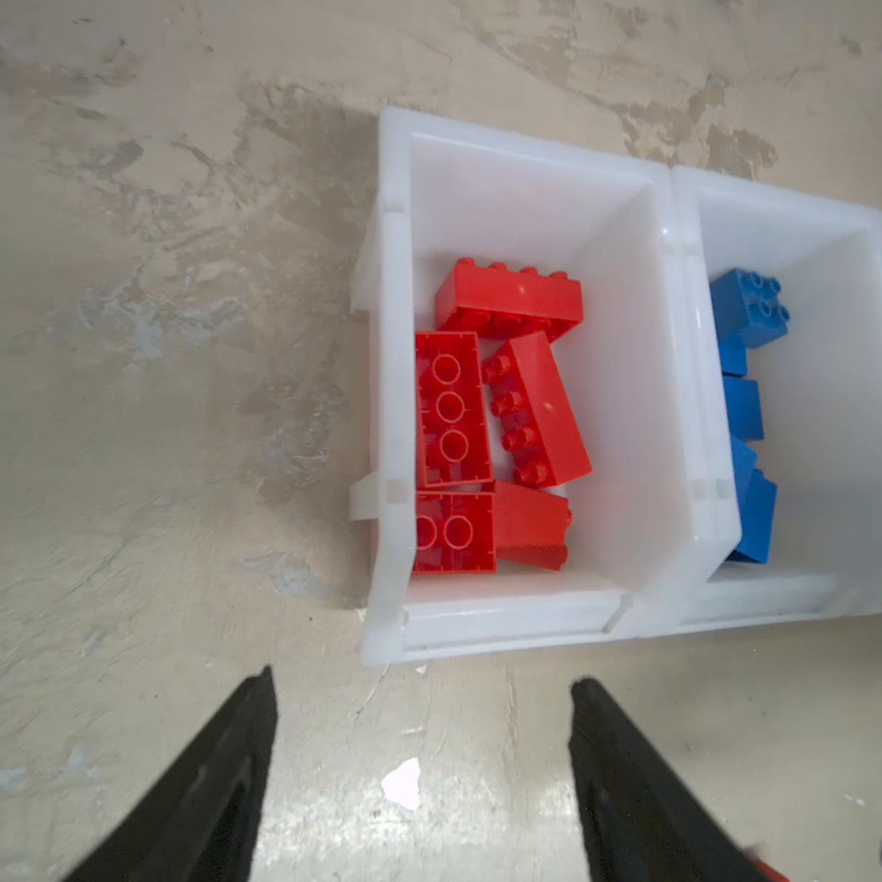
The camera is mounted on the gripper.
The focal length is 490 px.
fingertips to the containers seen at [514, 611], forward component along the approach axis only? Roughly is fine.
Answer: 3 inches
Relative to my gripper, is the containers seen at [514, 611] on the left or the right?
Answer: Right
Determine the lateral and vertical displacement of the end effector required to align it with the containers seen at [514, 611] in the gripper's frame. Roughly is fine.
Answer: Right 1 inch and down 2 inches
